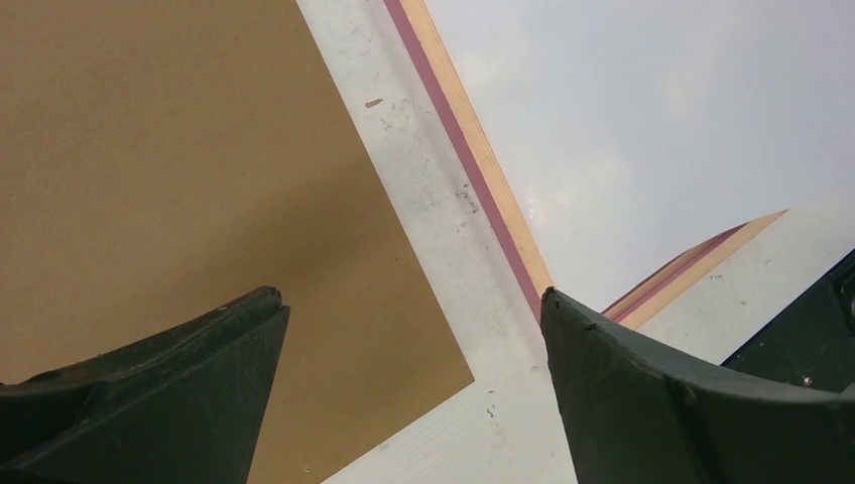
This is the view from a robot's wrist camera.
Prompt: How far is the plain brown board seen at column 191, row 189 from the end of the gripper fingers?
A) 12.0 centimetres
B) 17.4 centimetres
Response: B

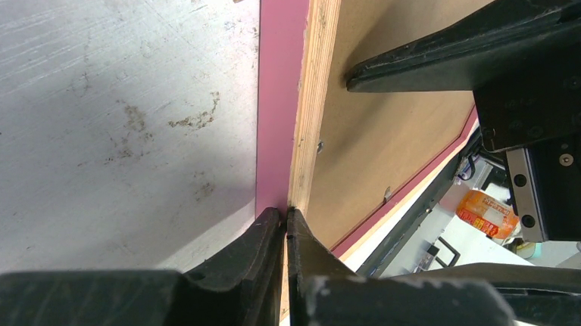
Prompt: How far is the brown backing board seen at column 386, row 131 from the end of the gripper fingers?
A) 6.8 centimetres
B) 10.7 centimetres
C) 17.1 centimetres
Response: B

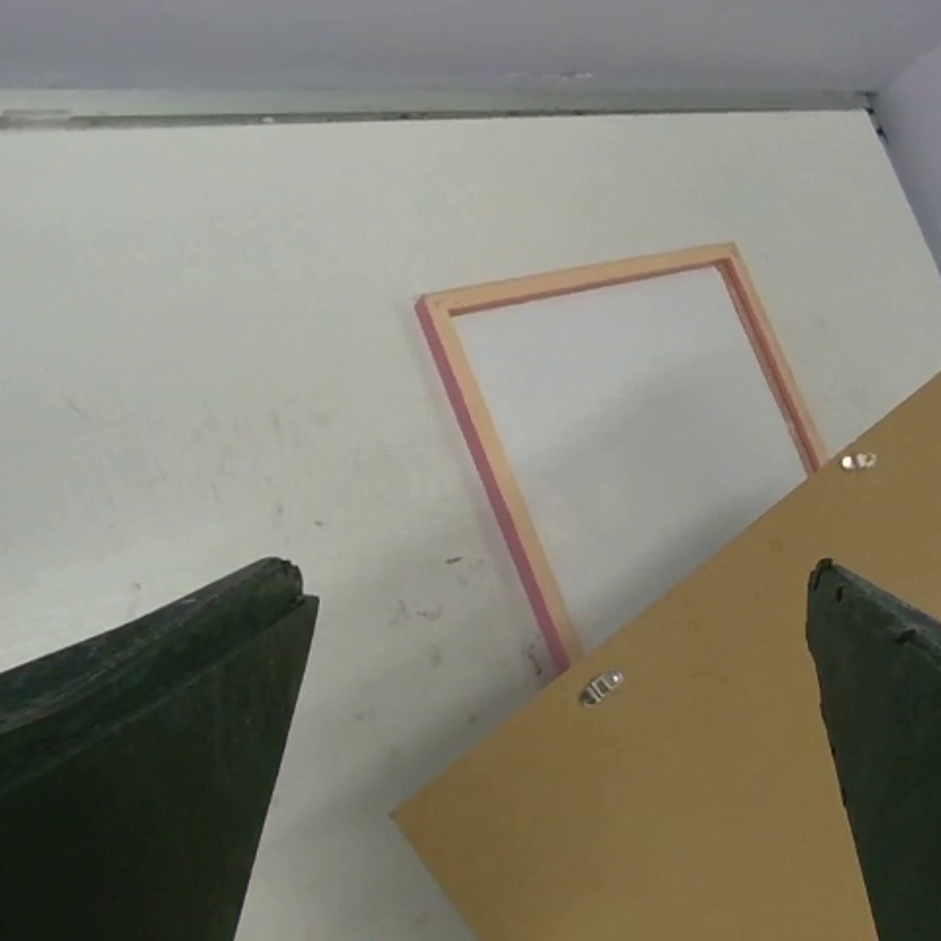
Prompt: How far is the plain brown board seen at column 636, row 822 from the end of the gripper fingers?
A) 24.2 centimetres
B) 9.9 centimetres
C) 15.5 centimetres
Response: A

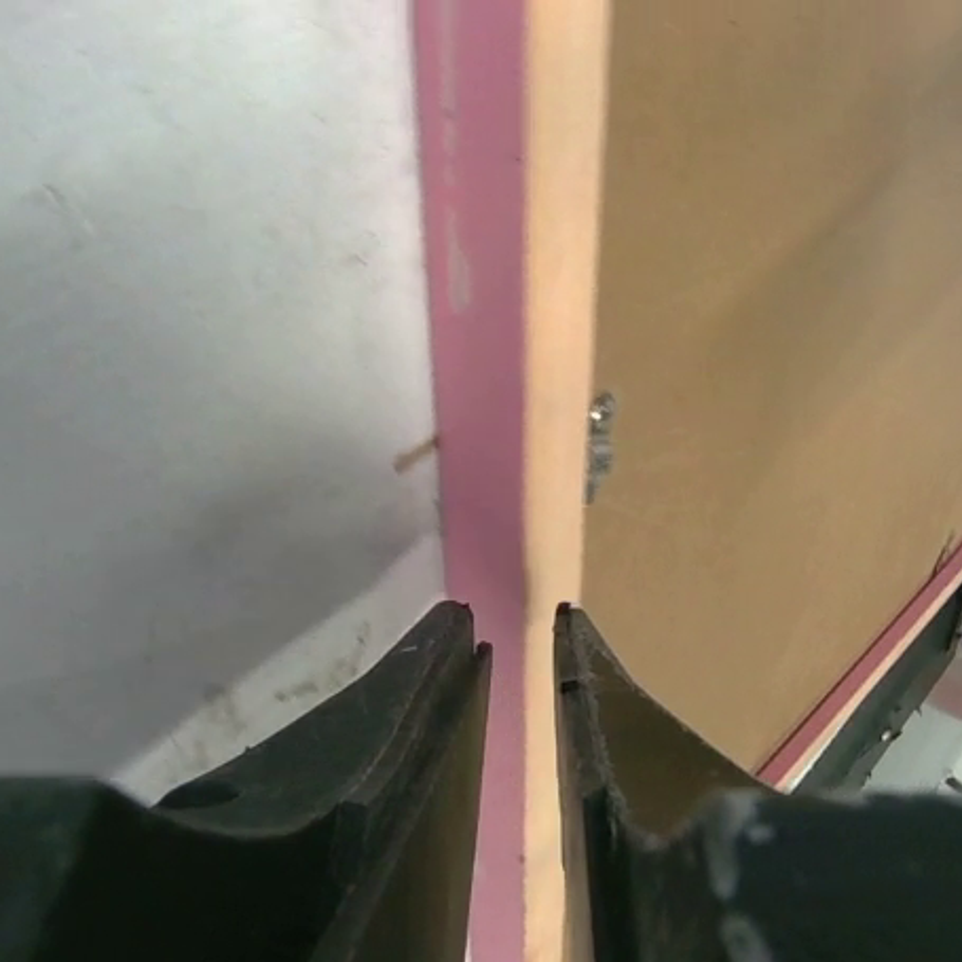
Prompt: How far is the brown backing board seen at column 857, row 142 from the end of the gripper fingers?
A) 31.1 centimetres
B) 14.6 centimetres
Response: B

